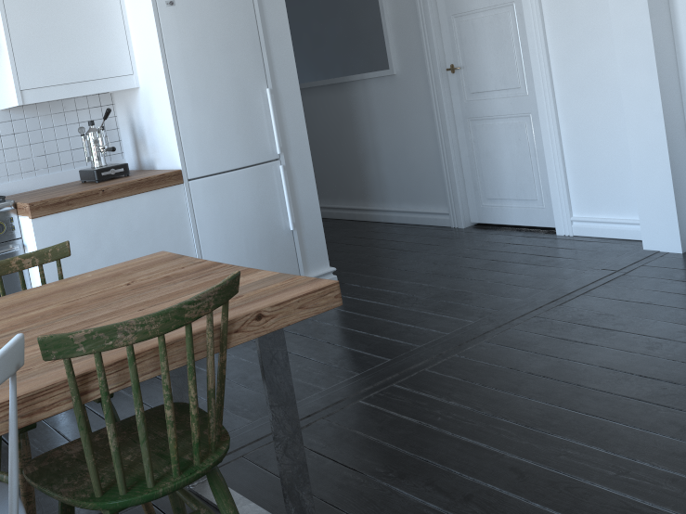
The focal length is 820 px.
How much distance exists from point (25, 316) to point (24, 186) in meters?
2.28

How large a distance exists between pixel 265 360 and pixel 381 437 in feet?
2.86

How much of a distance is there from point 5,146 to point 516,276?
281 cm

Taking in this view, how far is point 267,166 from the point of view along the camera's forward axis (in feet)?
14.5

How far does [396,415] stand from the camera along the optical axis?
3.02 m

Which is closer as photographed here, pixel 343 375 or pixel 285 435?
pixel 285 435

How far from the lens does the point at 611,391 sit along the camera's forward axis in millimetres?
2929

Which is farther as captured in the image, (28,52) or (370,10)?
(370,10)

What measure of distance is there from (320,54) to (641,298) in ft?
12.0

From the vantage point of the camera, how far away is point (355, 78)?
631 cm

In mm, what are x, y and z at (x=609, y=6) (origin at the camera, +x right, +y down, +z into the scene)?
(1424, -1332, 4263)

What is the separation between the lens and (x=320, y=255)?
4783mm

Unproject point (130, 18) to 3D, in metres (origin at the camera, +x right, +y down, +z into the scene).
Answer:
(-1.12, -1.25, 4.15)

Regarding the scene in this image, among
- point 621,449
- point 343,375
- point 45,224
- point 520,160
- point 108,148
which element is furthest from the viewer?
point 520,160

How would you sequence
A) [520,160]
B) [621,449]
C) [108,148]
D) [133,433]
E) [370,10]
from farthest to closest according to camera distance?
[370,10]
[520,160]
[108,148]
[621,449]
[133,433]

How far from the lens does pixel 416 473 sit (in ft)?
8.55

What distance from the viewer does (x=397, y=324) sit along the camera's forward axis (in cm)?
401

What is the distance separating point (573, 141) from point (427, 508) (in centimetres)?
312

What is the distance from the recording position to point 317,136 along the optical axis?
695 centimetres

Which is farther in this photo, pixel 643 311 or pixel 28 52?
pixel 28 52

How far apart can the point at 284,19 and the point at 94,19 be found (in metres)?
1.06

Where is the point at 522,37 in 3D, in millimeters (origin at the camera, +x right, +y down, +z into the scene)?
(1137, -1382, 5069)

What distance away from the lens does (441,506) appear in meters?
2.41
